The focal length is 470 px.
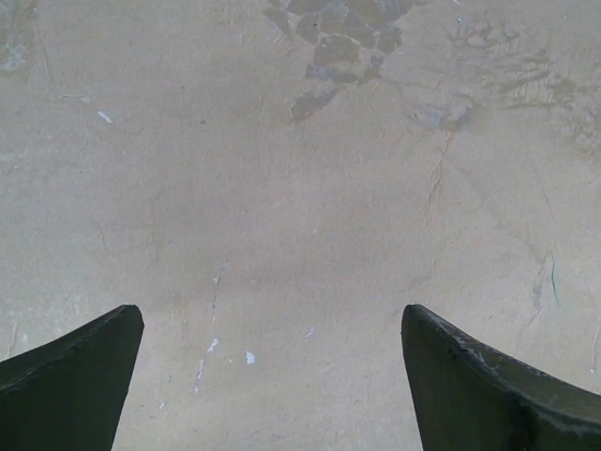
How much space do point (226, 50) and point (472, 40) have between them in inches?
6.39

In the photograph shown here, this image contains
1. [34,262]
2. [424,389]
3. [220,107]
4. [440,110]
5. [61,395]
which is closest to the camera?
[61,395]

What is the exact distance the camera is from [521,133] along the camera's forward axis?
1.026 feet

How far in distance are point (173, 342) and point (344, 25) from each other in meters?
0.216

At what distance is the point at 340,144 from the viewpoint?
0.287 metres

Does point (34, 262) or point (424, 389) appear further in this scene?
point (34, 262)

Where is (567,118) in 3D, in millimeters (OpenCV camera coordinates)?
(182, -73, 321)

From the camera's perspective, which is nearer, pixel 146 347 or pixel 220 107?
pixel 146 347

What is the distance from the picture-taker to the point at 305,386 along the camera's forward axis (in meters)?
0.268

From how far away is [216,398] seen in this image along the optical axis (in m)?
0.258

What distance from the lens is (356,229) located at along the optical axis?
0.931ft

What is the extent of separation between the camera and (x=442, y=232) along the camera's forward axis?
0.294m

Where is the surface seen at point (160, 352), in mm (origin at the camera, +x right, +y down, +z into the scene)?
(-77, 69, 255)

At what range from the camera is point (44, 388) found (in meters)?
0.088

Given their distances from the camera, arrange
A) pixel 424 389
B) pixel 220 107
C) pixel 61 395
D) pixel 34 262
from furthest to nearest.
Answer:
pixel 220 107 > pixel 34 262 > pixel 424 389 > pixel 61 395

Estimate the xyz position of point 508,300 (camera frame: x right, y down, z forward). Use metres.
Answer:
(0.133, 0.048, 0.298)

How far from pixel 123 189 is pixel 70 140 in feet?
0.129

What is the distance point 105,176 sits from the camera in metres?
0.259

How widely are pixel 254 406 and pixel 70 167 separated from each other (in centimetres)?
16.7

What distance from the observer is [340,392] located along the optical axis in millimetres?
272

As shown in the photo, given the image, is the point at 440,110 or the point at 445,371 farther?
the point at 440,110

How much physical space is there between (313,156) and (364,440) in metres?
0.170

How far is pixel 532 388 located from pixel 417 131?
0.235 metres
